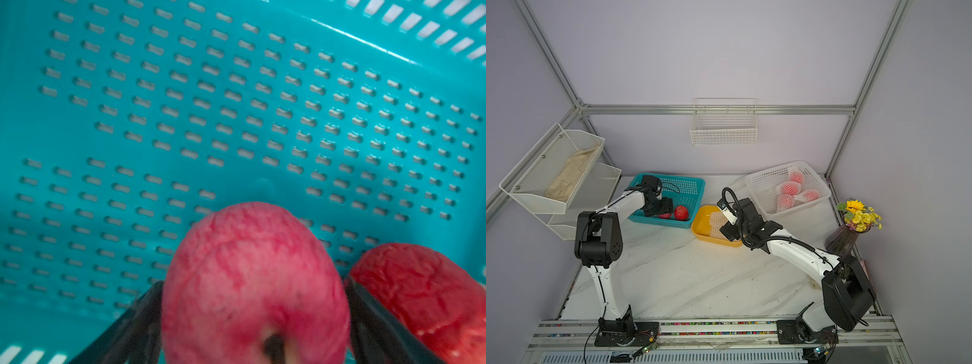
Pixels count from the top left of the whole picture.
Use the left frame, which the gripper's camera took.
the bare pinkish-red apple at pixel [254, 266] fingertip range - 4.4 centimeters
